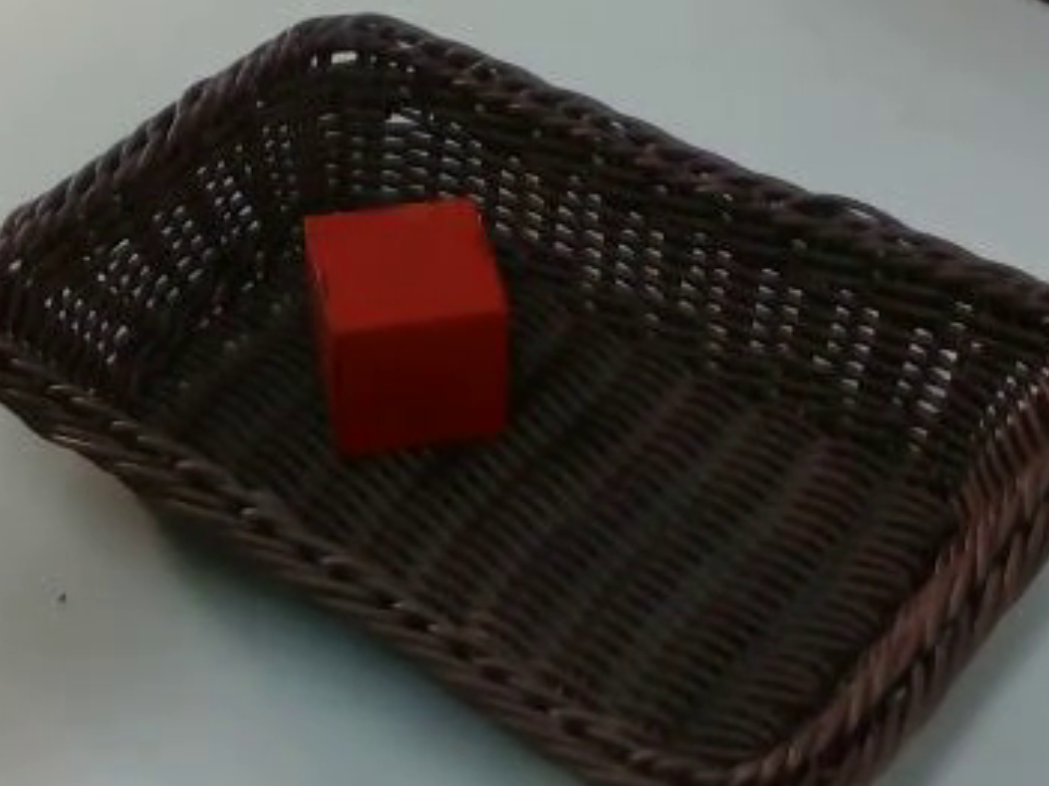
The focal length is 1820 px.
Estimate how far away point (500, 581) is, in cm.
49.3
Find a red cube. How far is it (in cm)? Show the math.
Location: (410, 327)
Endpoints: (398, 204), (427, 447)
Span in the image = √((427 − 398)² + (447 − 204)²) = 245 px
Real span ≈ 6.9 cm
Distance = focal length × real span ÷ span in the image = 1820 × 6.9 ÷ 245 = 51.3 cm
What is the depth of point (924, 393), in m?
0.499
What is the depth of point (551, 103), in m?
0.552
